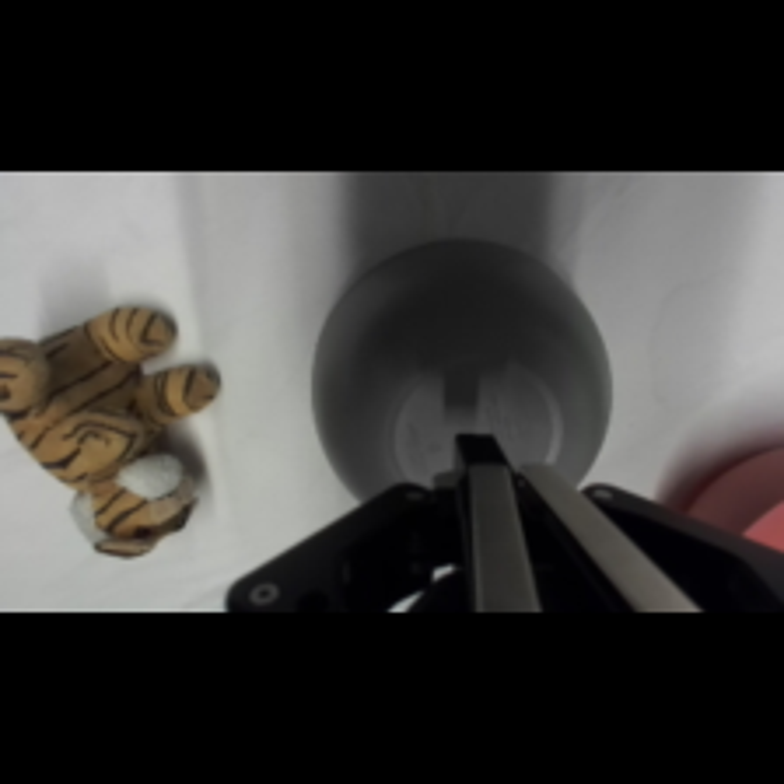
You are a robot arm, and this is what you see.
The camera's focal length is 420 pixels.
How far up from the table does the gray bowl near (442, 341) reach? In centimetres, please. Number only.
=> 6.4
